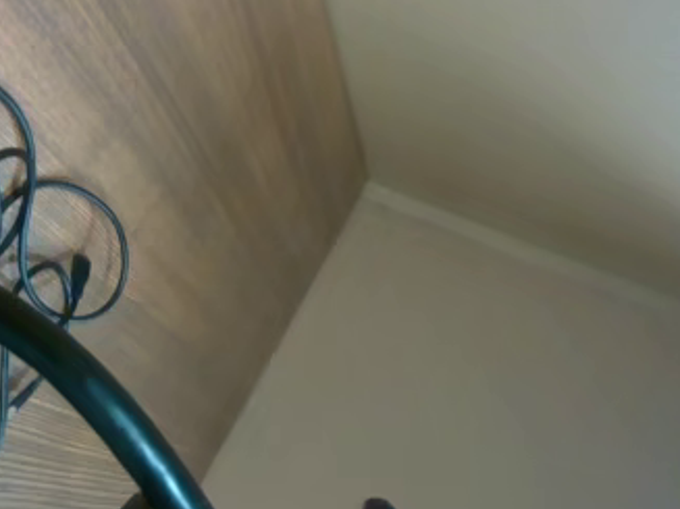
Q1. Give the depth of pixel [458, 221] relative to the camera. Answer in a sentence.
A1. Measured from the camera, pixel [458, 221] is 1032 mm away.

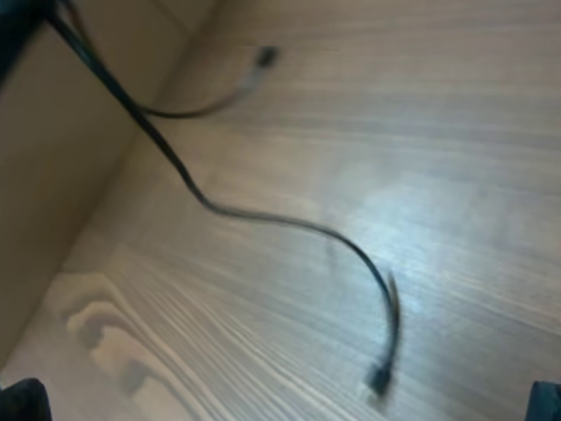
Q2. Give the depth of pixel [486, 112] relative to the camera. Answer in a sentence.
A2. Measured from the camera, pixel [486, 112] is 480 mm away.

